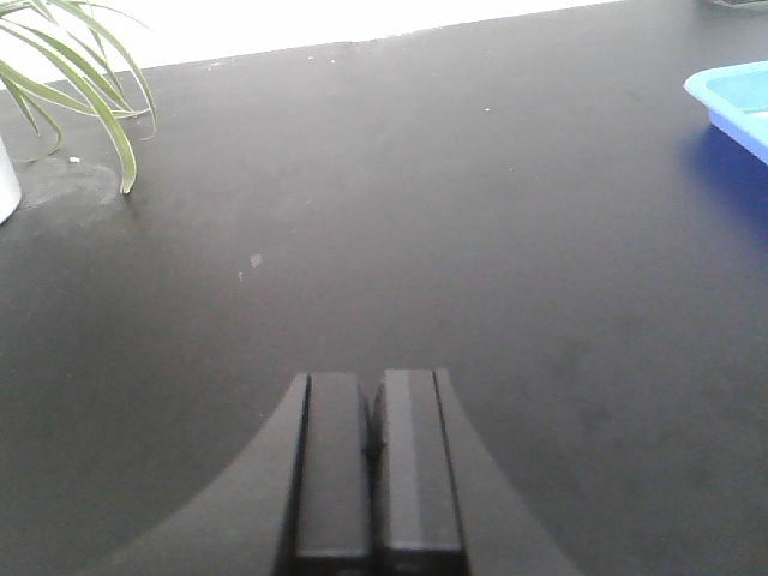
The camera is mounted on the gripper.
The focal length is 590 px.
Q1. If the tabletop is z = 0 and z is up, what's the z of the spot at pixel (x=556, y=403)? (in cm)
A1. 0.0

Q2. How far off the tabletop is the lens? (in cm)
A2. 22.5

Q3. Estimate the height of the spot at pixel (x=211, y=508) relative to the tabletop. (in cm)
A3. 15.9

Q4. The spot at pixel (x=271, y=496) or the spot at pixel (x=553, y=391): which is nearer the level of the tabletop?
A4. spot at pixel (x=553, y=391)

